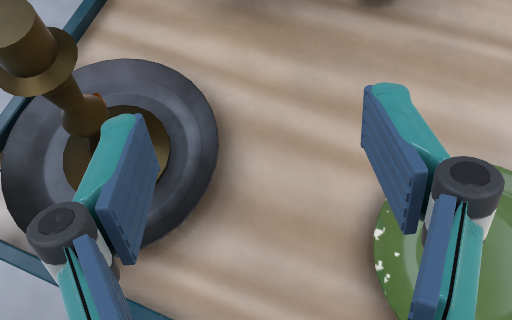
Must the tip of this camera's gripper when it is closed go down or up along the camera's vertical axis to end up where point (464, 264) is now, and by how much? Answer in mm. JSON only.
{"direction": "down", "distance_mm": 27}

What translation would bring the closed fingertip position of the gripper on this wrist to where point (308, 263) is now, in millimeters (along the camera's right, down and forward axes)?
(37, 79, 154)

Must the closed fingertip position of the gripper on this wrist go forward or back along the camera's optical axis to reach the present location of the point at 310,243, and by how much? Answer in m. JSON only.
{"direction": "forward", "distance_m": 0.159}

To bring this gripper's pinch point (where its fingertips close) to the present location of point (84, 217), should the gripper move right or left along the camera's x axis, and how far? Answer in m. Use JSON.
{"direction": "left", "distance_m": 0.042}

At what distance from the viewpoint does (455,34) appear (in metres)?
0.361

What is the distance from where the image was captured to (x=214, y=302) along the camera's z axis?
0.283 meters

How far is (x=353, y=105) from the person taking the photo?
0.338 m

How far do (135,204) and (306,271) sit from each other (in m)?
0.192

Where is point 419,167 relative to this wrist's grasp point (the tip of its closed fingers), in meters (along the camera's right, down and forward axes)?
(0.040, 0.008, -0.035)

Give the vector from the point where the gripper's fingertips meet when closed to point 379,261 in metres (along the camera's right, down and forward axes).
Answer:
(0.082, 0.073, 0.138)

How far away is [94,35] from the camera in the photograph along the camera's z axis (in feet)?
1.238

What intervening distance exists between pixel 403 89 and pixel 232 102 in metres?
0.227

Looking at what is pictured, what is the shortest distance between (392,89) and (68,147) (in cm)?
26.9

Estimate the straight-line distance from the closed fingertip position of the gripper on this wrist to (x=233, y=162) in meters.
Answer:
0.187

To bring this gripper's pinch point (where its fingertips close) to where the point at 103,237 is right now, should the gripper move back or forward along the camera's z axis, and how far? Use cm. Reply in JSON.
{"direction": "back", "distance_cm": 2.2}

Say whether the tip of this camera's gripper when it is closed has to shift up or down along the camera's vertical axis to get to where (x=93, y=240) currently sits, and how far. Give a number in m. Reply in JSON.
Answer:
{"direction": "down", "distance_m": 0.025}

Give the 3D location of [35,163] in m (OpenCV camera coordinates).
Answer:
(-0.172, 0.003, 0.321)

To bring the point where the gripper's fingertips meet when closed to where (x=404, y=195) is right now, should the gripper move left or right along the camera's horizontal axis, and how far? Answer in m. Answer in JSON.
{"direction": "right", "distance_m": 0.038}

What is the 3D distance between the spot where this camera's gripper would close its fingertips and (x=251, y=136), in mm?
195

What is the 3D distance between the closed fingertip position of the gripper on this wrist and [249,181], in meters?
0.181
